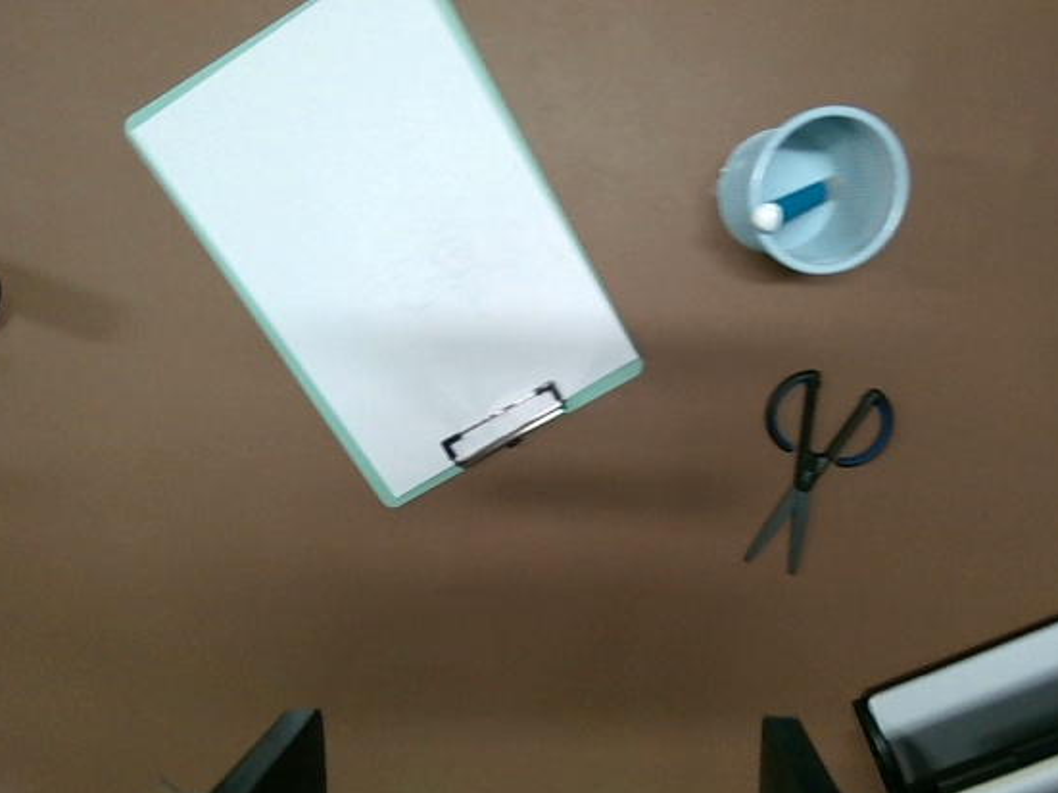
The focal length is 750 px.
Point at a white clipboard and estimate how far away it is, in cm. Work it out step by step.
Pixel: (348, 164)
Edge pixels: (249, 310), (531, 157)
Span in pixels = sqrt((531 - 249)^2 + (310 - 157)^2) = 321 px
Physical span ≈ 22.2 cm
Distance from the camera = focal length * physical span / span in pixels = 750 * 22.2 / 321 = 51.9 cm
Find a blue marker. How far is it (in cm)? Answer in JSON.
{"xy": [770, 216], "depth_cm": 40.0}
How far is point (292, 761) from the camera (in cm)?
13.5
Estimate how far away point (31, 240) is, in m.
0.496
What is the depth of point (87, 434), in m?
0.538
